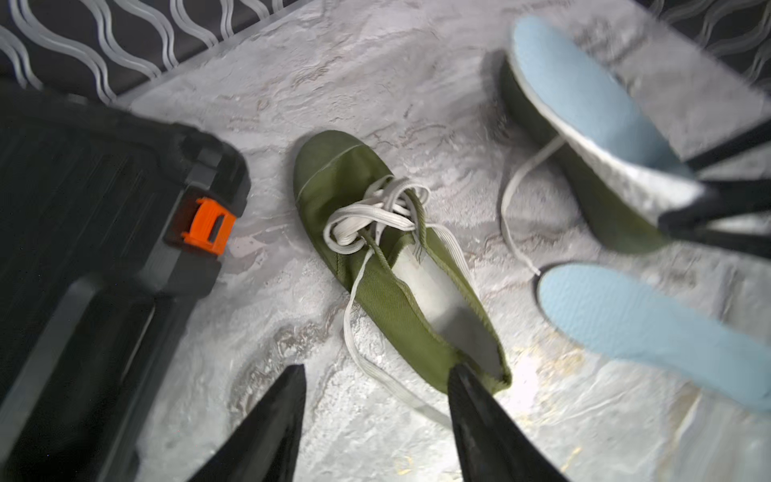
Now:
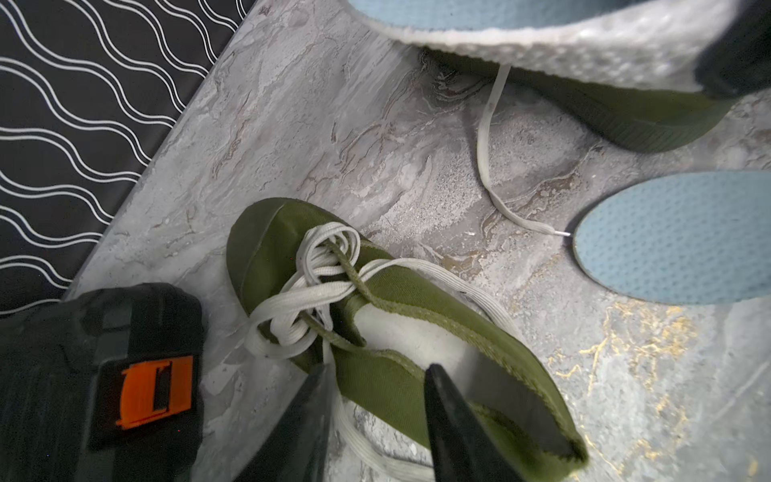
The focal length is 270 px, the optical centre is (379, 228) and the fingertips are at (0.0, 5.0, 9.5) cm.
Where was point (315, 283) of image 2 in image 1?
[390, 211]
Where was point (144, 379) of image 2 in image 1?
[210, 215]
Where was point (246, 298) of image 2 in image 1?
[302, 197]
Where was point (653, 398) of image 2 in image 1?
[541, 393]
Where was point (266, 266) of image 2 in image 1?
[328, 183]
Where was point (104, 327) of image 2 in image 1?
[198, 158]
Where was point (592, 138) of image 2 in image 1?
[581, 221]
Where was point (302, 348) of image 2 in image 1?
[349, 251]
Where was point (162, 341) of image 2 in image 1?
[228, 195]
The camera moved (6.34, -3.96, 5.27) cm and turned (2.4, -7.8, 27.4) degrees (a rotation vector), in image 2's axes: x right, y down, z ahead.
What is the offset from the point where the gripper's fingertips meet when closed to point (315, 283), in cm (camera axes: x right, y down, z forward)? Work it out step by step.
Match in image 1: (390, 211)
Lens distortion: small
Without the rotation = (390, 211) rotated by (-2.4, 7.8, -27.4) degrees = (419, 210)
Shift in x = 419 - 315 = 104 px
Pixels from centre = 419 - 379 = 40 px
Depth = (focal length * move right - pixels from centre * move ahead) / shift = (270 * 6.34 - 40 * 5.27) / 104 = (1711.8 - 210.8) / 104 = 1501 / 104 = 14.4 cm
Right of the camera: about -3.4 cm
Down from the camera: about 2.7 cm
Offset = (right, down, depth) - fingertips = (-3.4, 2.7, 14.4) - (0.0, 5.0, 9.5) = (-3.4, -2.3, 4.9) cm
Between the fingers? no
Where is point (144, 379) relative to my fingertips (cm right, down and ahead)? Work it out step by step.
Match in image 1: (210, 215)
Lens distortion: small
Without the rotation = (210, 215) rotated by (-2.4, 7.8, -27.4) degrees = (270, 292)
Shift in x = 270 - 144 = 126 px
Pixels from centre = 270 - 379 = -109 px
Depth = (focal length * move right - pixels from centre * move ahead) / shift = (270 * 6.34 - (-109) * 5.27) / 126 = (1711.8 - (-574.43)) / 126 = 2286.23 / 126 = 18.1 cm
Right of the camera: about -15.8 cm
Down from the camera: about 9.5 cm
Offset = (right, down, depth) - fingertips = (-15.8, 9.5, 18.1) - (0.0, 5.0, 9.5) = (-15.8, 4.5, 8.6) cm
Between the fingers? no
